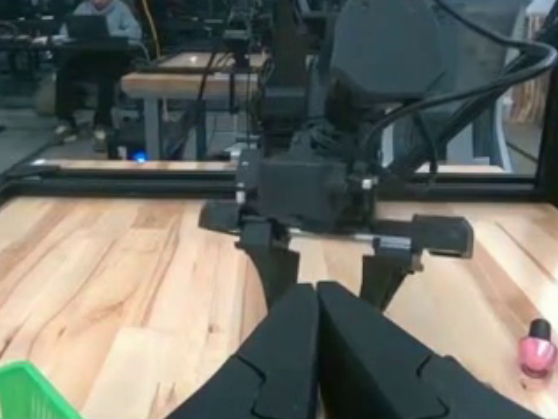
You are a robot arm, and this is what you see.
Prompt: please estimate depth for the spot at pixel (557, 363)
(Unit: cm) Format: JSON
Response: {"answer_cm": 43.3}

Prompt: The spot at pixel (34, 409) to the spot at pixel (402, 30), how far, in cm? Format: JSON
Response: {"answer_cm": 29.1}

Prompt: depth from camera for the spot at pixel (187, 316)
(Unit: cm) Format: JSON
Response: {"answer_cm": 47.9}

Prompt: Report the depth value at the spot at pixel (402, 30). (Unit: cm) Format: JSON
Response: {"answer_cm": 31.2}

Prompt: What's the distance to the spot at pixel (34, 409) from the camera position, in cm? Format: JSON
Response: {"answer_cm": 31.3}

Prompt: How far is the spot at pixel (338, 360) from where the picture was taken, in cm? Format: JSON
Response: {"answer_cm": 8.5}

Prompt: If you measured straight from the spot at pixel (338, 360) to the spot at pixel (506, 294) with a ruler, what would you get, in cm? Format: JSON
Response: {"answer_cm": 49.1}

Prompt: Estimate the camera's range to the spot at pixel (535, 381). (Unit: cm) Format: JSON
Response: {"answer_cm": 41.1}

